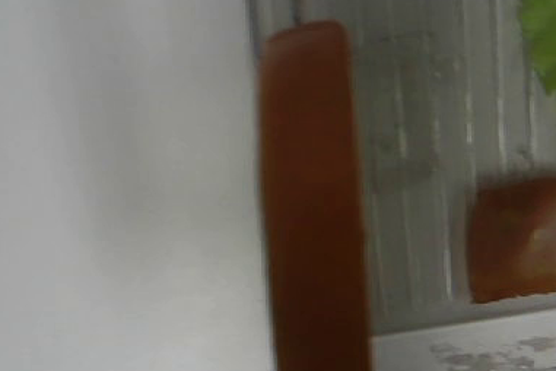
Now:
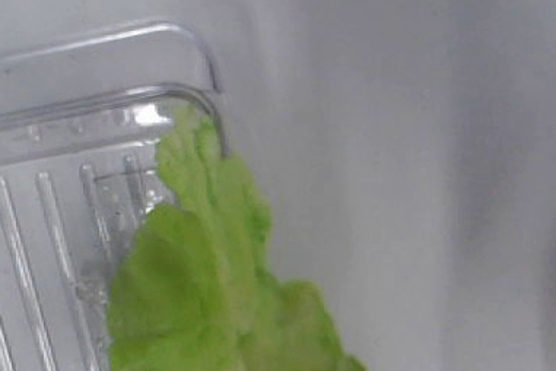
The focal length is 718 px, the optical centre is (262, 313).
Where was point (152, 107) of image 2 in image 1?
out of view
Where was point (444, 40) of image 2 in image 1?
out of view
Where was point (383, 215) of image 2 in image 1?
out of view
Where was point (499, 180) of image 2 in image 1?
out of view
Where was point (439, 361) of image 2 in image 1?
out of view
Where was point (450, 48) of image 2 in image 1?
out of view
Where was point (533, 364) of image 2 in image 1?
out of view
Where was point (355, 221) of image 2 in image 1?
out of view
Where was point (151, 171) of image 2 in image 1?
out of view
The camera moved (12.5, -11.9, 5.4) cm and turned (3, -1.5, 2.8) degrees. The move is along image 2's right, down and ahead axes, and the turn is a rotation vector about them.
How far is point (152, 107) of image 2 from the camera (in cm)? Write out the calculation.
In image 1: out of view, so can't triangulate
Estimated depth ≈ 17.8 cm
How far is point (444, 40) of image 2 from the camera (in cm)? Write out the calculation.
In image 1: out of view, so can't triangulate
Estimated depth ≈ 17.5 cm
